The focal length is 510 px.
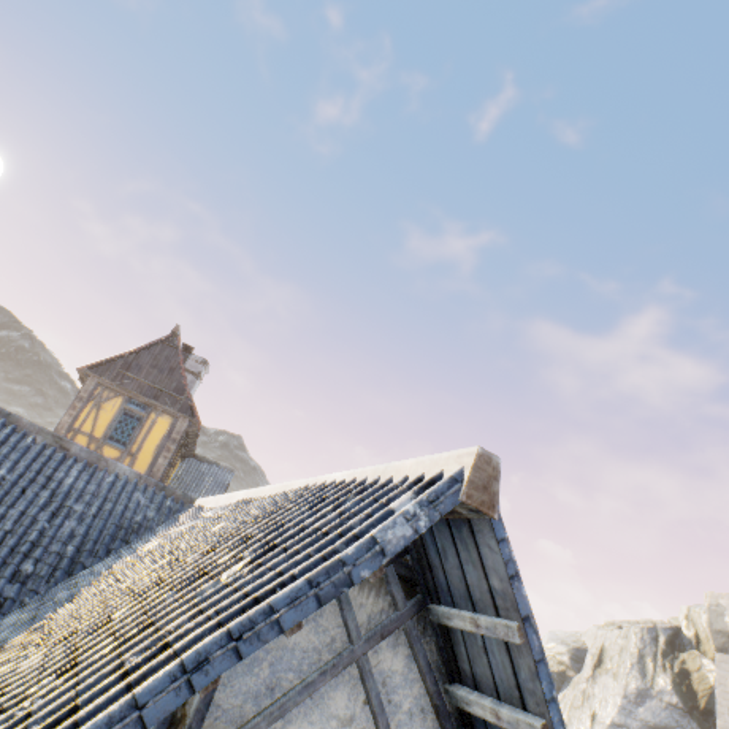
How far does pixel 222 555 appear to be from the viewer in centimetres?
356

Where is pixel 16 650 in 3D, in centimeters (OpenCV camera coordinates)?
(-270, 220, 386)

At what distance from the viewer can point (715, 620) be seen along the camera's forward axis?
104ft

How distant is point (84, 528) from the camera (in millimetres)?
7621

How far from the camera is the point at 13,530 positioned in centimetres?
697

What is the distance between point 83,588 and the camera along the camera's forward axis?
542 centimetres

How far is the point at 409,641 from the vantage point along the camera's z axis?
3351 millimetres

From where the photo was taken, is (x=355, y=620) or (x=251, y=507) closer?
(x=355, y=620)

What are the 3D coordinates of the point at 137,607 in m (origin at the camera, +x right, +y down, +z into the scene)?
(-1.46, 1.54, 3.24)

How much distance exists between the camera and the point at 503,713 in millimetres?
2982

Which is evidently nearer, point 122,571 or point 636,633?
point 122,571

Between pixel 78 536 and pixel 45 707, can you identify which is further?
pixel 78 536

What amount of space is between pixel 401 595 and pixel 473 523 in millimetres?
789

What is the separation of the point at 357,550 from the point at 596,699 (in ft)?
138

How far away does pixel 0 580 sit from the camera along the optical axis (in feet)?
21.0

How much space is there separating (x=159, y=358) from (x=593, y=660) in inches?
1474

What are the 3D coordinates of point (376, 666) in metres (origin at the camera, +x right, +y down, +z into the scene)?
(0.04, 1.78, 3.23)

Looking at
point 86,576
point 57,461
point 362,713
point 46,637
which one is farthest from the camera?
point 57,461

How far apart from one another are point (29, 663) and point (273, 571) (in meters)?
2.08

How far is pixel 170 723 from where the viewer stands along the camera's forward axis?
8.61 ft

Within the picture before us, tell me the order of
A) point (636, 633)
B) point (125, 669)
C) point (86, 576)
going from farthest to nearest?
point (636, 633) → point (86, 576) → point (125, 669)

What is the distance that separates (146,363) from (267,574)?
1828 cm

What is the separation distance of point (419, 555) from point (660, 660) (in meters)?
39.9
